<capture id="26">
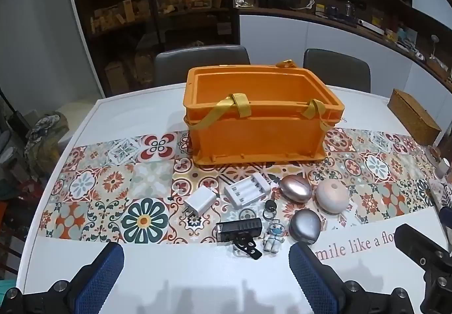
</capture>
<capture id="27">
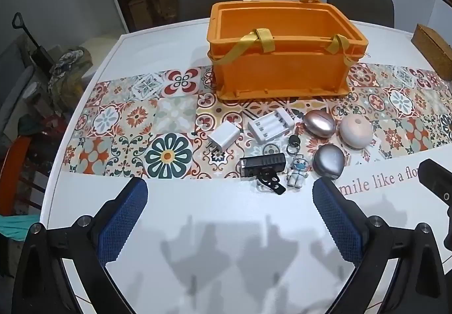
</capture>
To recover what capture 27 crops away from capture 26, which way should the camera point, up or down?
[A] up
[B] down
[A]
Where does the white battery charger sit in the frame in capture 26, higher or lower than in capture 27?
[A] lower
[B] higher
[A]
